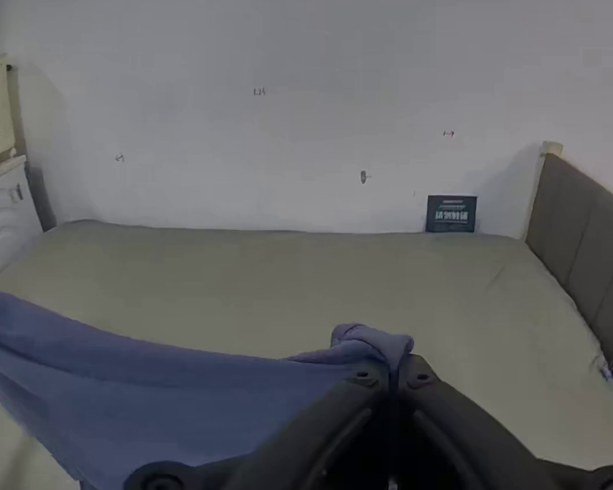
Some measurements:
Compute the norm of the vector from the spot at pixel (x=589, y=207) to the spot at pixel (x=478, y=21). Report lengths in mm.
About 639 mm.
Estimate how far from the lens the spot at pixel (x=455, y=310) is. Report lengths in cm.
Close to 71.6 cm.
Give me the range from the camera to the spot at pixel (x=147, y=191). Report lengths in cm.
The spot at pixel (x=147, y=191) sits about 124.6 cm away.
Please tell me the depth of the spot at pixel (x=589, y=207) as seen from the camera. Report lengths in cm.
That's 57.5 cm.
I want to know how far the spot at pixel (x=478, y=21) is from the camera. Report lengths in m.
0.721 m from the camera.
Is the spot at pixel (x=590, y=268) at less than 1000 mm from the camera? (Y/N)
Y
